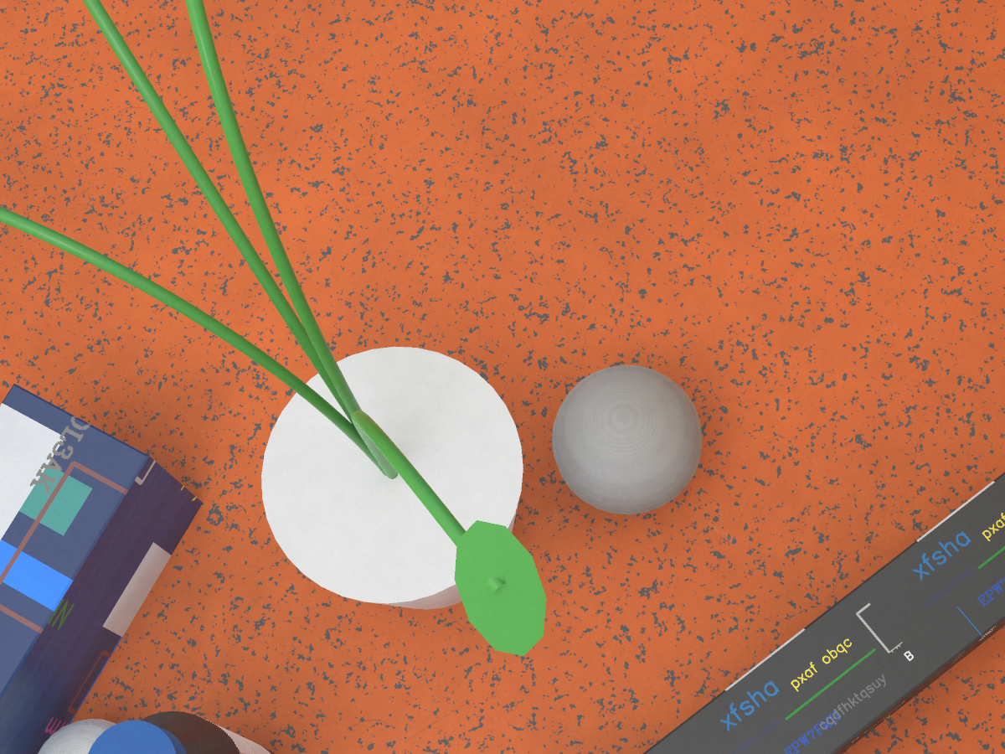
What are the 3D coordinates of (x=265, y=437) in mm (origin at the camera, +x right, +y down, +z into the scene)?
(-96, 25, 719)

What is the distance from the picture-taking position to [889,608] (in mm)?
628

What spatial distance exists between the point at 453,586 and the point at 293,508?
0.063 metres

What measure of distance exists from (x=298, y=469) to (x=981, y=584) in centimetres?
24.5

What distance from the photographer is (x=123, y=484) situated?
0.644m

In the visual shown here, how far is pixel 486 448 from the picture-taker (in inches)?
24.33

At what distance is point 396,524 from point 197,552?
12.8 centimetres

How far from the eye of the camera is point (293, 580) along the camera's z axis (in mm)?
698

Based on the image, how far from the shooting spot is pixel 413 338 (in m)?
0.724

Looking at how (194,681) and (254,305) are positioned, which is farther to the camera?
(254,305)

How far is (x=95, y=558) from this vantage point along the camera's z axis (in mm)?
643

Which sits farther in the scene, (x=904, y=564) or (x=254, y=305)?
(x=254, y=305)

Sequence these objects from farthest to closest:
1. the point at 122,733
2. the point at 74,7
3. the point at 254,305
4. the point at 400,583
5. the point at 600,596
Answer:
the point at 74,7
the point at 254,305
the point at 600,596
the point at 400,583
the point at 122,733

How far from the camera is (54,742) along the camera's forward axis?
651 millimetres

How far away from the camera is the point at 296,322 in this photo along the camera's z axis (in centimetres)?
52.8

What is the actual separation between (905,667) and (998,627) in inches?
1.76

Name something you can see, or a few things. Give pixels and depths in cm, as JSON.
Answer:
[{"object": "ball", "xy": [626, 440], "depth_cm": 64.2}]

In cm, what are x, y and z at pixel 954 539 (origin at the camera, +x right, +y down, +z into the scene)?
(16.2, 5.8, 63.3)
